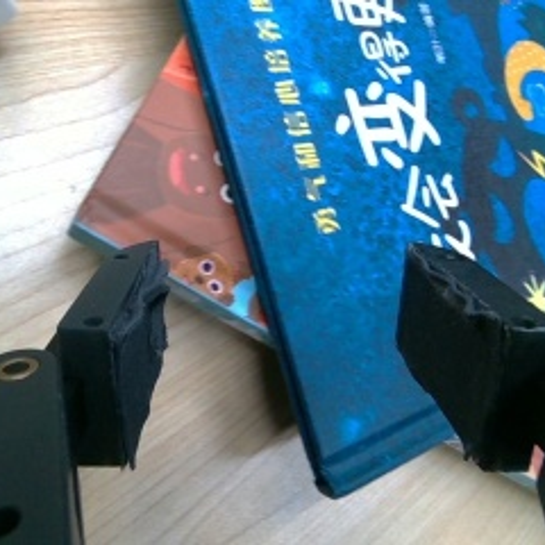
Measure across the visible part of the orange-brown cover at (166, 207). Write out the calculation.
Actual size: about 4.2 cm
Endpoints: (71, 235), (228, 190)
Size in the image = sqrt((228 - 71)^2 + (235 - 190)^2) = 163 px
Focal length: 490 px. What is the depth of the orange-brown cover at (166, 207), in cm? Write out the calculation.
Depth = focal length * actual size / size in the image = 490 * 4.2 / 163 = 12.6 cm
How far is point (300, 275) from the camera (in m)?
0.12
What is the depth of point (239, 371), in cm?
14.6
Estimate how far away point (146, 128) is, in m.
0.12
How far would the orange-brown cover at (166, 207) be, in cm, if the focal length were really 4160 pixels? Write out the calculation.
Depth = focal length * actual size / size in the image = 4160 * 4.2 / 163 = 107.2 cm
